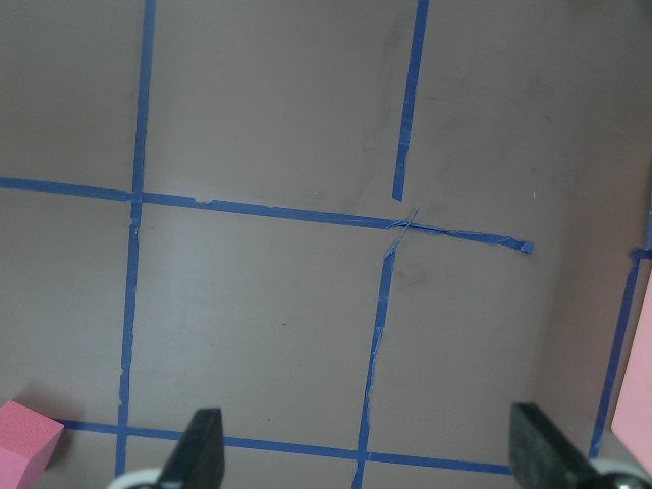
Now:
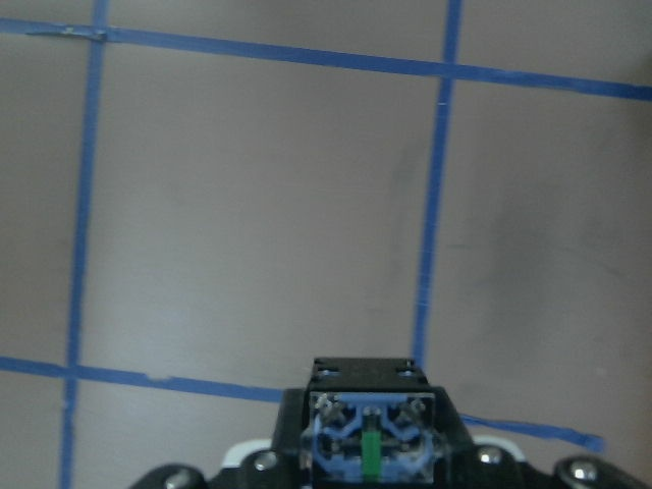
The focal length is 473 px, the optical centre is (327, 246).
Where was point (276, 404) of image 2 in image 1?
[292, 220]
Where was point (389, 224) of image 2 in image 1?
[379, 80]
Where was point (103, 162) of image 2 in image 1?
[157, 29]
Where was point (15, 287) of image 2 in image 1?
[90, 130]
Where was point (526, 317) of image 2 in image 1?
[480, 153]
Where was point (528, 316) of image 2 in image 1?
[482, 152]
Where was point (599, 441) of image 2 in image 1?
[531, 247]
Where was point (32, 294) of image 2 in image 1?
[103, 136]
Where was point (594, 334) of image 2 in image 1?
[530, 166]
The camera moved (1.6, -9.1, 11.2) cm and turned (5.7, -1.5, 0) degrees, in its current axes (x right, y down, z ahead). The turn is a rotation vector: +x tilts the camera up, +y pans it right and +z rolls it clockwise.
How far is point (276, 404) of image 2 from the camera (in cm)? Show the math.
Match in image 1: (292, 220)
Lens distortion: small
With the camera's turn undone = (292, 220) rotated by (-5.7, 1.5, 0) degrees = (304, 267)
Disparity in y = 267 − 404 = -137 px
Pixels from centre = 267 − 246 = 21 px
Depth = (focal length × move down − pixels from centre × move ahead) / disparity = (473 × (-9.1) − 21 × 11.2) / (-137) = (-4304.3 − 235.2) / (-137) = -4539.5 / (-137) = 33.1 cm
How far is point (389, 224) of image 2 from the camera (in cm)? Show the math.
Match in image 1: (379, 80)
Lens distortion: small
With the camera's turn undone = (379, 80) rotated by (-5.7, 1.5, 0) degrees = (390, 131)
Disparity in y = 131 − 224 = -93 px
Pixels from centre = 131 − 246 = -115 px
Depth = (focal length × move down − pixels from centre × move ahead) / disparity = (473 × (-9.1) − (-115) × 11.2) / (-93) = (-4304.3 − (-1288)) / (-93) = -3016.3 / (-93) = 32.4 cm
